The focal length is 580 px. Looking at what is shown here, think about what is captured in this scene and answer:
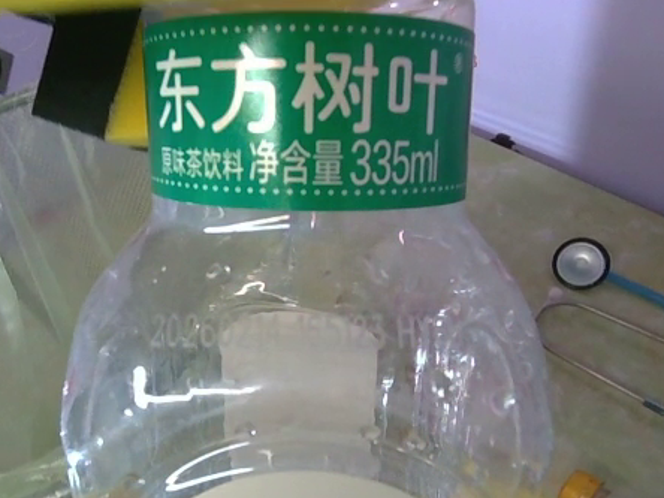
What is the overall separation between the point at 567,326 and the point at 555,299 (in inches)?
1.08

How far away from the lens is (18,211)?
35.4 cm

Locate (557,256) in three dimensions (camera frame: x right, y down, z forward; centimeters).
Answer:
(20.2, 0.7, 54.1)

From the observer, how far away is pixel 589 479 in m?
0.386

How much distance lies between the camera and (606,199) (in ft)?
1.963

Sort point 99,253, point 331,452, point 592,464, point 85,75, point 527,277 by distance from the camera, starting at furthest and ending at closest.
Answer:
point 527,277 > point 592,464 > point 99,253 > point 85,75 > point 331,452

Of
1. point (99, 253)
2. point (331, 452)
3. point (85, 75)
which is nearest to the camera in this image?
point (331, 452)

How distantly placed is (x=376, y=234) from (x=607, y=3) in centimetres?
54.1

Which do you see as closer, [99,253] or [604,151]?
[99,253]

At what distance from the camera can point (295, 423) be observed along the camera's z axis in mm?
60

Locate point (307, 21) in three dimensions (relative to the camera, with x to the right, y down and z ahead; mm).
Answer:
(-3, -24, 63)

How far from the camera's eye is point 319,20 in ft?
0.206

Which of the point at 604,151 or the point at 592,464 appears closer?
the point at 592,464

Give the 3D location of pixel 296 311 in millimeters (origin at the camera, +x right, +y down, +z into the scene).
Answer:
(-4, 7, 67)

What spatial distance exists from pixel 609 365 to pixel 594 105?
253 millimetres

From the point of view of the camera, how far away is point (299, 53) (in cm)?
6.3

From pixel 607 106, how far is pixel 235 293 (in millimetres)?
586

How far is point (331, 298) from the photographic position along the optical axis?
69mm

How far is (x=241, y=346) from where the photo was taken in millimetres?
65

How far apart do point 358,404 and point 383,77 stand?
3.6 cm

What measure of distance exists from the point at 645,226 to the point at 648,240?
0.057ft

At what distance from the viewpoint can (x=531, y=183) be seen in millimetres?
627

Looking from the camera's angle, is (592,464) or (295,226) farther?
(592,464)
